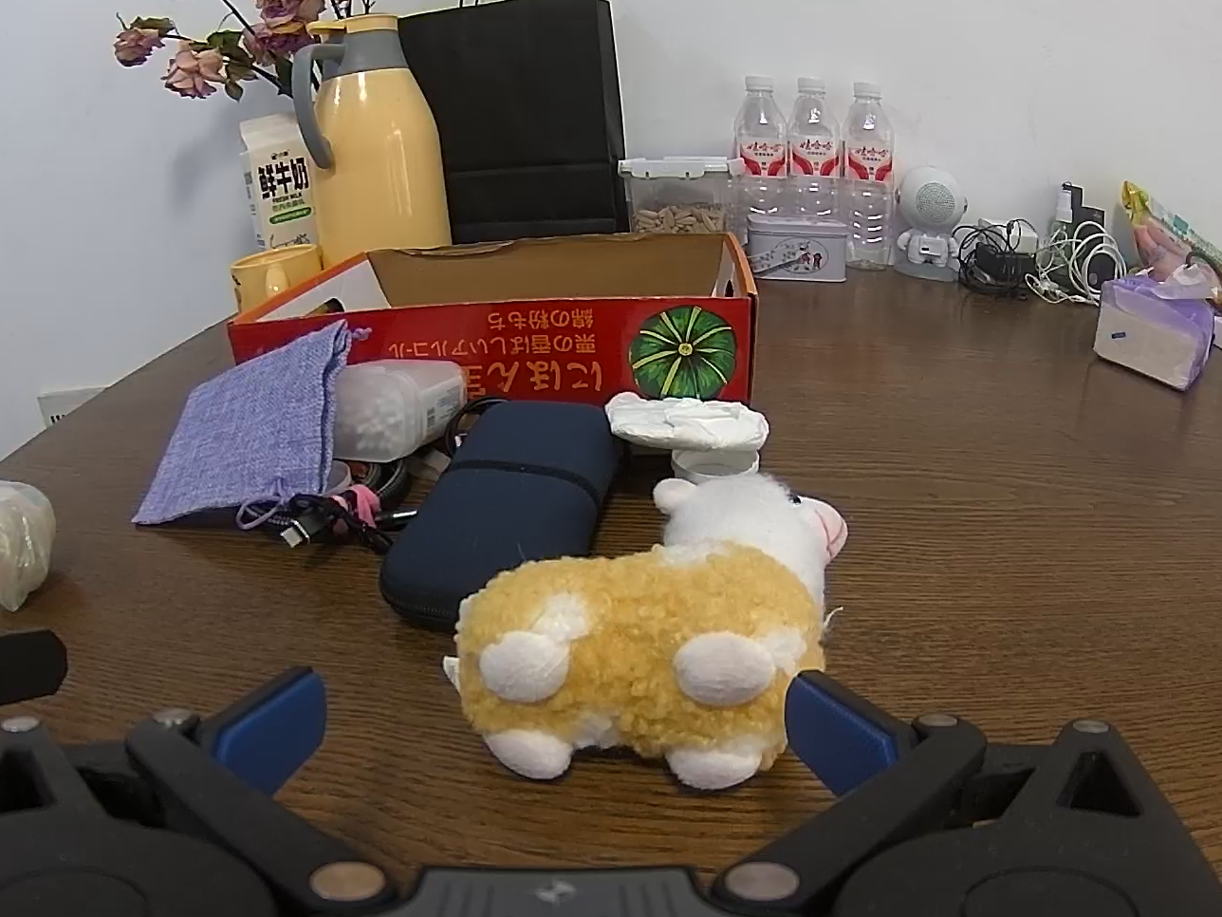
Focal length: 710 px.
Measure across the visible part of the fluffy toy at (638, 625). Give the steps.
Real size ≈ 9.6 cm
Endpoints: (460, 614), (820, 637)
Size in pixels = √((820 − 460)² + (637 − 614)²) = 361 px
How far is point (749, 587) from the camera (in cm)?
17.2
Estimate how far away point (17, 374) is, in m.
1.188
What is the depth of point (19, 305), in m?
1.094
